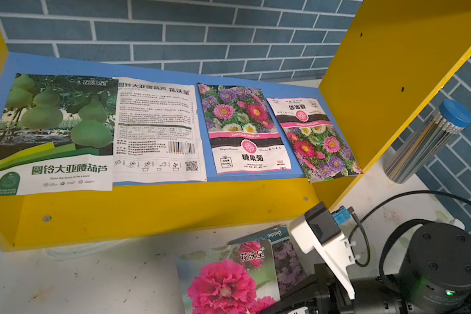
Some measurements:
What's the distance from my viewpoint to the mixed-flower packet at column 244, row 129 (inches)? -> 16.5 in
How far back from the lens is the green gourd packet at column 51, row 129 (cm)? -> 31.0 cm
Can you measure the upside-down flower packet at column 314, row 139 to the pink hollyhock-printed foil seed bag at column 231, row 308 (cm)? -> 27.3 cm
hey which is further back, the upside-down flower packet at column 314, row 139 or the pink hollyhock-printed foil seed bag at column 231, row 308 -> the upside-down flower packet
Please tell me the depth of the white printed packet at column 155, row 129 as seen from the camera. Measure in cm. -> 36.0 cm
